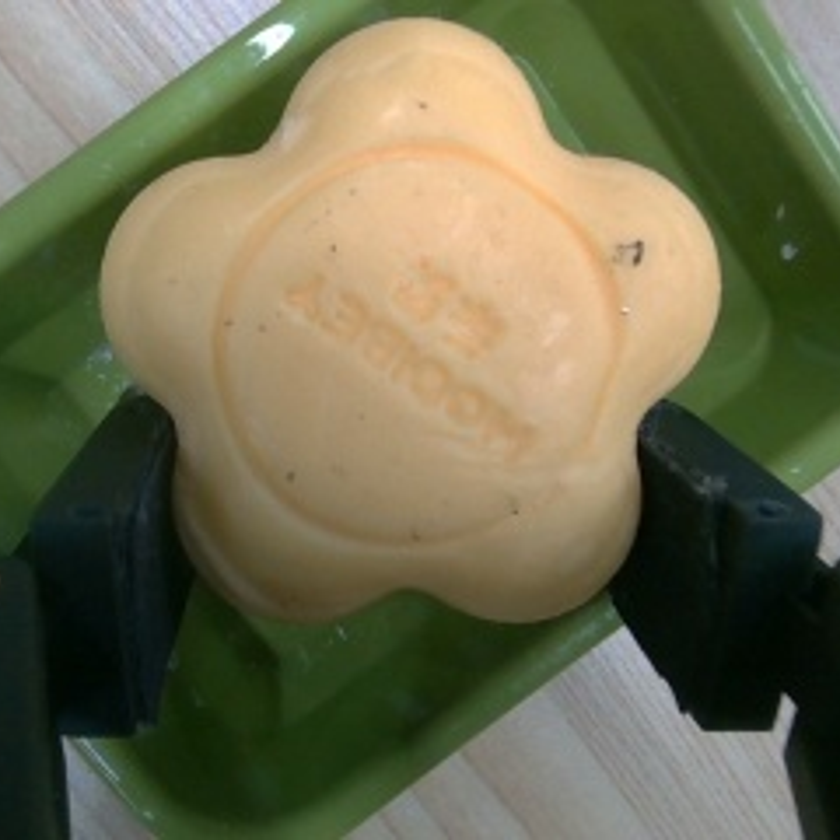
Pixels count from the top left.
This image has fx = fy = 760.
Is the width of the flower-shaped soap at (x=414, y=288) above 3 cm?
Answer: yes
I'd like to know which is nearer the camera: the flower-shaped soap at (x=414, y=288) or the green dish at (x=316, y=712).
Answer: flower-shaped soap
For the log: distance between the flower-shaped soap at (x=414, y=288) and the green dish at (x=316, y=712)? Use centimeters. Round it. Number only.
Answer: 7
